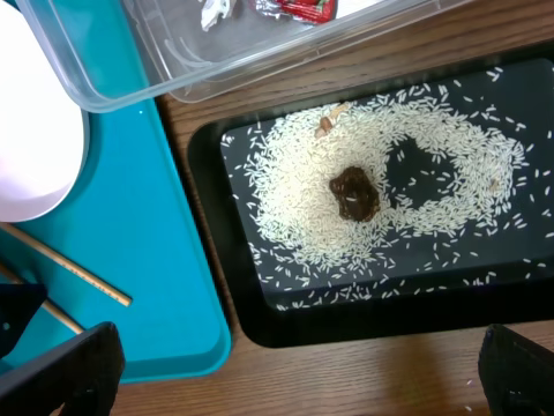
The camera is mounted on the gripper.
What depth would a depth sensor at the camera report for the surface at x=186, y=335? Report lengths in centimeters.

37.0

What depth would a depth sensor at the camera report for the surface at x=312, y=80? Report lengths in centimeters.

27.4

What depth would a depth sensor at the camera report for the surface at x=441, y=353? Report lengths in centimeters.

31.8

What depth would a depth sensor at the camera report for the surface at x=209, y=224? Report lengths in centimeters.

31.0

What depth would a depth sensor at the camera report for the surface at x=188, y=210? Report lengths in centimeters.

31.3

What depth would a depth sensor at the camera report for the surface at x=77, y=58? Report lengths in centimeters.

20.6

Measure how far the surface at x=77, y=58 and the surface at x=441, y=353 are from each other. Report lengths in centimeters.

34.4

need distance the surface at x=186, y=335 to the surface at x=312, y=80
Report lengths in centimeters.

26.4

